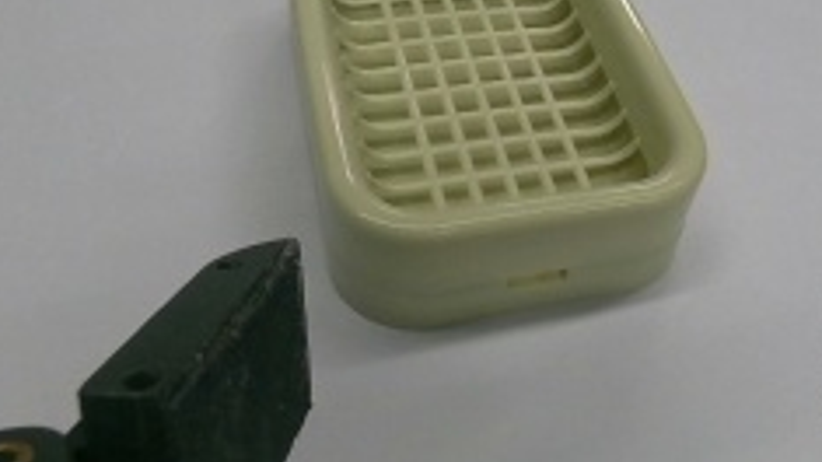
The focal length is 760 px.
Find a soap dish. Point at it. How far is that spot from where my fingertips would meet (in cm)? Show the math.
Where the fingertips would meet: pixel (558, 292), depth ~ 11.4 cm
Soap dish: pixel (494, 99), depth ~ 19.9 cm
Ahead = object depth - fingertip depth = 19.9 - 11.4 = 8.5 cm
Right of the fingertips ~ -0.9 cm
Down from the fingertips ~ -4.5 cm
Total distance = sqrt(ahead**2 + right**2 + down**2) = sqrt(8.5**2 + (-0.9)**2 + (-4.5)**2) = 9.7 cm
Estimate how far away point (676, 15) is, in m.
0.248
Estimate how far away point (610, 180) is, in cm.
18.5
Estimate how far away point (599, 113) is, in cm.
19.6
